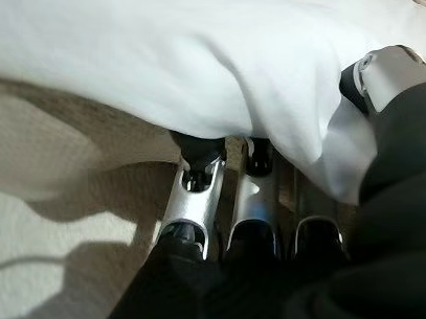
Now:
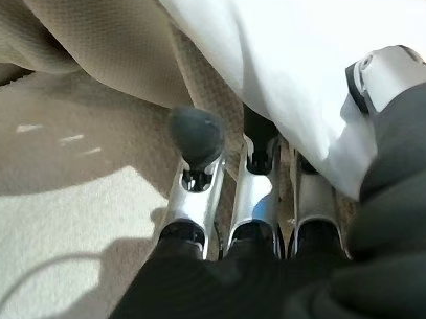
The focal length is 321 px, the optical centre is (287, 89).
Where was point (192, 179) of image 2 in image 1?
on the gripper
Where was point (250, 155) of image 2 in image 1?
moved
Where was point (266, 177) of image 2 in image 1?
moved
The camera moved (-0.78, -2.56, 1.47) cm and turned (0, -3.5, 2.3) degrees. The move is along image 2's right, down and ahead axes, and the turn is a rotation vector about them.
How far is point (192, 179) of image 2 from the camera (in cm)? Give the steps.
Same point in image 1: it moves with the camera, so can't triangulate
Estimated depth ≈ 9.9 cm
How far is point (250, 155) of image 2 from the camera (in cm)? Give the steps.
Same point in image 1: it moved, so can't triangulate
Estimated depth ≈ 11.3 cm
